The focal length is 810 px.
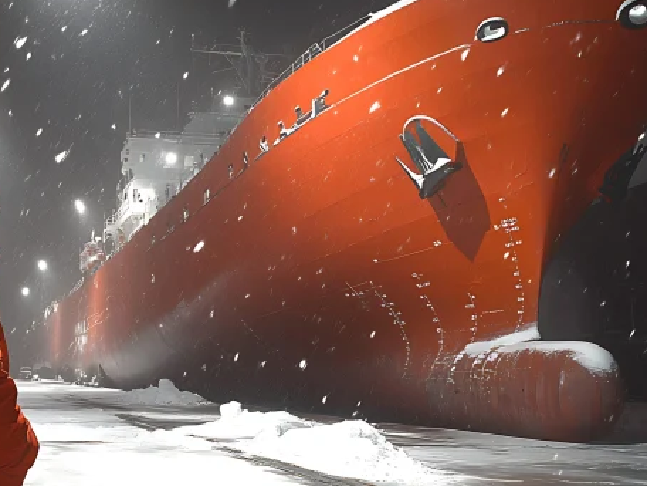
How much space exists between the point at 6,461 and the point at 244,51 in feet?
89.1

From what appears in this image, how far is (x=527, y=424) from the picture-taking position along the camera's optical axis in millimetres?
9566

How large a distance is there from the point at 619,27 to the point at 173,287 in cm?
1211

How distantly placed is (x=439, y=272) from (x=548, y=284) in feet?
21.8

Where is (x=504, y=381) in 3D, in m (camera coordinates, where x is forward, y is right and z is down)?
(9.80, 2.10, 1.62)

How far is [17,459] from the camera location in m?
1.62

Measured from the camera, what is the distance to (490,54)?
10.9 m

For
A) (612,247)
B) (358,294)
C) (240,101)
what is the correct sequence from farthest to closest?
(240,101)
(612,247)
(358,294)

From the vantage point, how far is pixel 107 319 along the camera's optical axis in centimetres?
2859

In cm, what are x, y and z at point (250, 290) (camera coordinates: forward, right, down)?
(1496, -136, 88)

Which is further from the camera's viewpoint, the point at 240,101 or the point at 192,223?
the point at 240,101

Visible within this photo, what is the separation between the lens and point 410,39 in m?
11.5

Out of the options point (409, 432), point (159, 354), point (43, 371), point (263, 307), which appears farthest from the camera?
point (43, 371)

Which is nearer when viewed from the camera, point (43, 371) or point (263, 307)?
point (263, 307)

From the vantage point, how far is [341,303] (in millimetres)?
12643

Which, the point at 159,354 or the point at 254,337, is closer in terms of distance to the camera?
the point at 254,337

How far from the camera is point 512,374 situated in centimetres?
968

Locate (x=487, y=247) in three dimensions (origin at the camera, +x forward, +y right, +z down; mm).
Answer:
(10743, 2093, 64)

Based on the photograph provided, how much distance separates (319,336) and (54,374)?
125 feet

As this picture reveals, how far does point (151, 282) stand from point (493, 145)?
1320 centimetres

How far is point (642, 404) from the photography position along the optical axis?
15.2 m

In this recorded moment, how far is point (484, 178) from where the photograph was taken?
427 inches

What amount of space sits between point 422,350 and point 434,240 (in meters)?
1.59
